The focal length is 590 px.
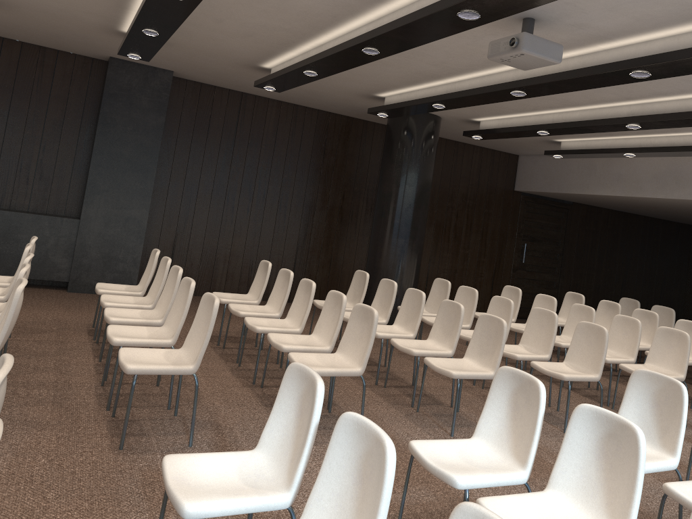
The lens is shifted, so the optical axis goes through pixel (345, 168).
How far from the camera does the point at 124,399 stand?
4.31 meters

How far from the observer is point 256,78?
7.94 meters

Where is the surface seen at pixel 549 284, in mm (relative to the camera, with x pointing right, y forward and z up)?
(4096, 11946, -2342)

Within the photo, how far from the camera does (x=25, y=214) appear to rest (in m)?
7.53

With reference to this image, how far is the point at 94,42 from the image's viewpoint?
7.20 meters

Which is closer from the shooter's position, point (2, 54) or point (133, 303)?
point (133, 303)

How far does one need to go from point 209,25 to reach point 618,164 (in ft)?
22.7

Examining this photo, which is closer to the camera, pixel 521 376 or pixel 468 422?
pixel 521 376

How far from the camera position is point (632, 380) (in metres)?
3.73

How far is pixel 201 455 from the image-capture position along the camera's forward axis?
8.29ft

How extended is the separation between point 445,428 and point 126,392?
97.7 inches

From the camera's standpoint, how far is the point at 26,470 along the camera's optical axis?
10.2ft

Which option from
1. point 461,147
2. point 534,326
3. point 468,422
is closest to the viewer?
point 468,422

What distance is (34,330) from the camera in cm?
571

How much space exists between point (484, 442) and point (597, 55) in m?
3.12

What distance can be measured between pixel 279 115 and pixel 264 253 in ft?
7.17

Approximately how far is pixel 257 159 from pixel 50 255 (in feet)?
10.4

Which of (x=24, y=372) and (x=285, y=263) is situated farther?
(x=285, y=263)

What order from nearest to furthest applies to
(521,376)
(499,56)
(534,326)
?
(521,376)
(499,56)
(534,326)

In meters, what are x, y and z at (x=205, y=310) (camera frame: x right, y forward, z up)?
(-0.96, 4.08, -0.98)

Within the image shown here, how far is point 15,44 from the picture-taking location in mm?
7783

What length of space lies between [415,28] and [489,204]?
7.62 m

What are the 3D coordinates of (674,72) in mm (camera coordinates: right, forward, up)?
(2354, 4250, 684)
